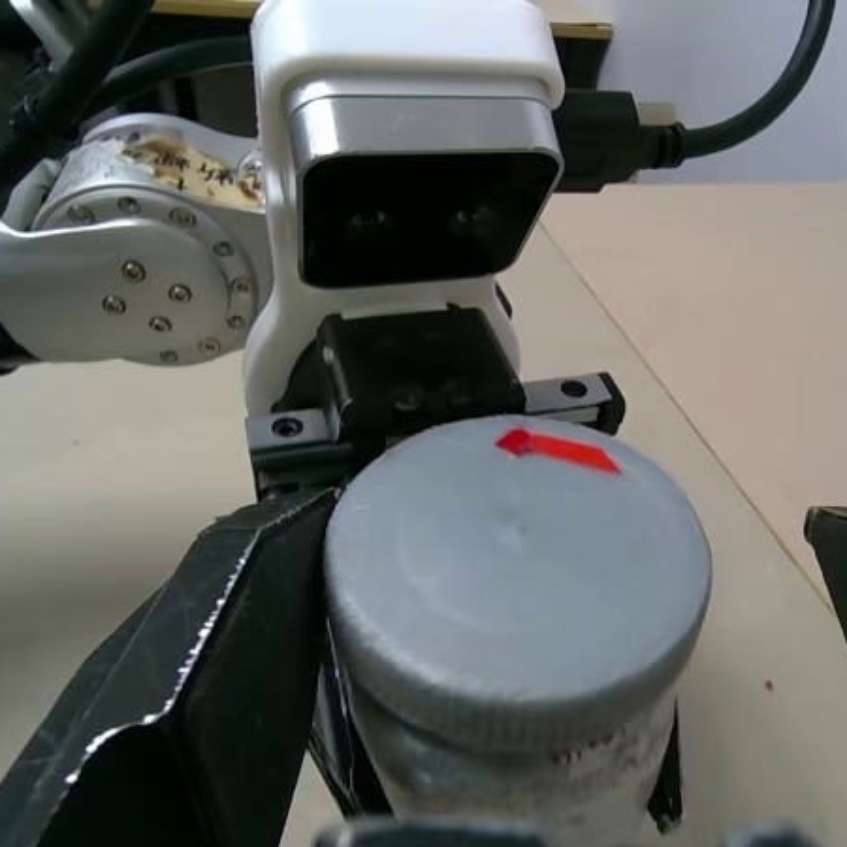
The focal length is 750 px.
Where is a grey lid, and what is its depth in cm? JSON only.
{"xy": [518, 597], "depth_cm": 8.4}
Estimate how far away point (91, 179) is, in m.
0.178
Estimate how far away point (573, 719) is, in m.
0.077
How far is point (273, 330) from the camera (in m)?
0.156
